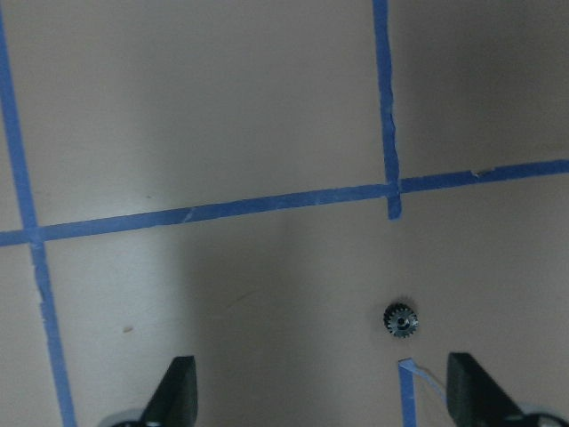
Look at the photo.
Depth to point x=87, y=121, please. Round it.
27 cm.
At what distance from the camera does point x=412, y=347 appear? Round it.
30 cm.
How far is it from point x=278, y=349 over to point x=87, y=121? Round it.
20 cm.
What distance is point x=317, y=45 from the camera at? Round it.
27 cm.
